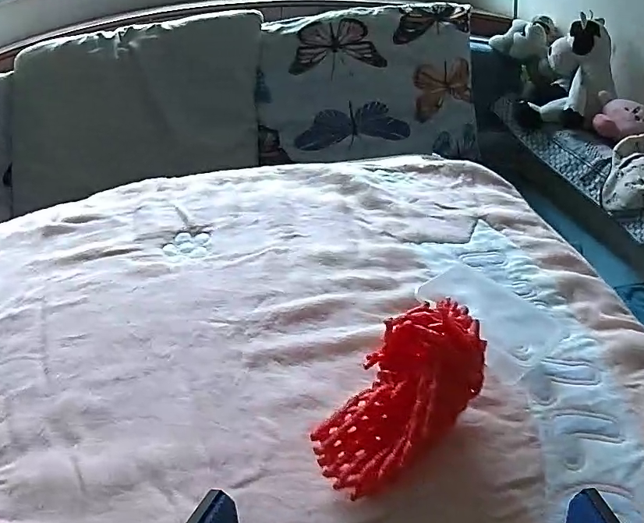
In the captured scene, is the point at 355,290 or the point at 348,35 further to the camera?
the point at 348,35

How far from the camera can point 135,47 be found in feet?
3.052

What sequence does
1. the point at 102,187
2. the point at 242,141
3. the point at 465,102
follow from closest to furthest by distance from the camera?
1. the point at 102,187
2. the point at 242,141
3. the point at 465,102

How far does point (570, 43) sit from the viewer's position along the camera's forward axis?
42.32 inches

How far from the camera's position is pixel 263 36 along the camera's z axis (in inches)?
39.43

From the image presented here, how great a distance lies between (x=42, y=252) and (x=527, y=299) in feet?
1.351

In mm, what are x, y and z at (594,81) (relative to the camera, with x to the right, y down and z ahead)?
(680, -518, 1063)

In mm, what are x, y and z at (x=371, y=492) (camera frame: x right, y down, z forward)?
(21, 104, 199)

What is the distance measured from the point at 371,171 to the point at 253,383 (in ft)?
1.014

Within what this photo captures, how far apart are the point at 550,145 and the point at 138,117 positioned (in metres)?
0.993

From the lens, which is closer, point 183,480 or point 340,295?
point 183,480

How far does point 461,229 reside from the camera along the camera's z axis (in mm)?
409

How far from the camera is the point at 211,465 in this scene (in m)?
0.218

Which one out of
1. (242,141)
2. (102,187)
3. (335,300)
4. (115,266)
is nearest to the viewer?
(335,300)

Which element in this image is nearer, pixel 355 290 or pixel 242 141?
pixel 355 290

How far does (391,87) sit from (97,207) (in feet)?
2.675

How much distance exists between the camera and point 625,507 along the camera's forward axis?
7.42 inches

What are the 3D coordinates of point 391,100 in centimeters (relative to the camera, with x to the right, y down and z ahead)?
(15.0, -38.4, 108.3)

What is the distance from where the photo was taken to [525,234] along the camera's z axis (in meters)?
0.406

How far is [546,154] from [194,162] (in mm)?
859

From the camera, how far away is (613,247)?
95.0cm

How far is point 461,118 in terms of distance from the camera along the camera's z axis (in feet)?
3.836

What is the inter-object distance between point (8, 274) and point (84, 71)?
75.2 cm
